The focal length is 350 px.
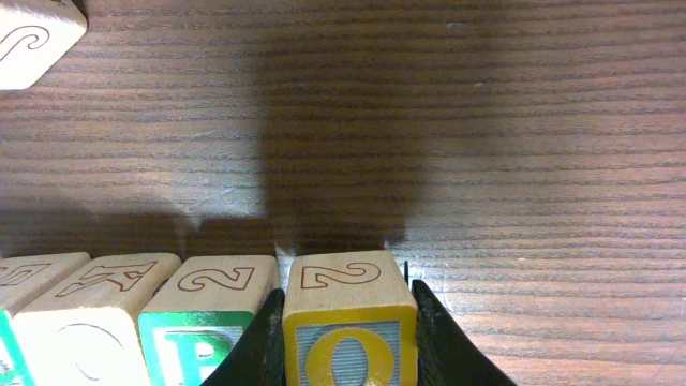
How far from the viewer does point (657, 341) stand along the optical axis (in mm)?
122

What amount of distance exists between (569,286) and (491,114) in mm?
66

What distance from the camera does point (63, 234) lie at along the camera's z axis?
0.113 meters

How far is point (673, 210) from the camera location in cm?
10.9

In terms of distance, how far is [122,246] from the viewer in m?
0.114

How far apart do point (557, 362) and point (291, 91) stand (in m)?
0.133

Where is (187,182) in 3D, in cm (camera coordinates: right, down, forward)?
(-4.7, -0.3, 10.7)

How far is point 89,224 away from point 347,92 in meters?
0.093

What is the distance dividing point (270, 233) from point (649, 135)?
0.118 meters

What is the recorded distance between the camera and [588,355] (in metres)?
0.124

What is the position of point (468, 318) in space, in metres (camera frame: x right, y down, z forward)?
(0.045, 0.044, 0.120)

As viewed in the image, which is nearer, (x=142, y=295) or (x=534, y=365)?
(x=142, y=295)

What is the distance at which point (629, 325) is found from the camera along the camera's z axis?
0.396 ft

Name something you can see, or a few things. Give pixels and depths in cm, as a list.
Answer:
- table (483, 128): 10.2 cm

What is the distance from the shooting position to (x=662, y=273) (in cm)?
11.5

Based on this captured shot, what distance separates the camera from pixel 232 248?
0.373 ft
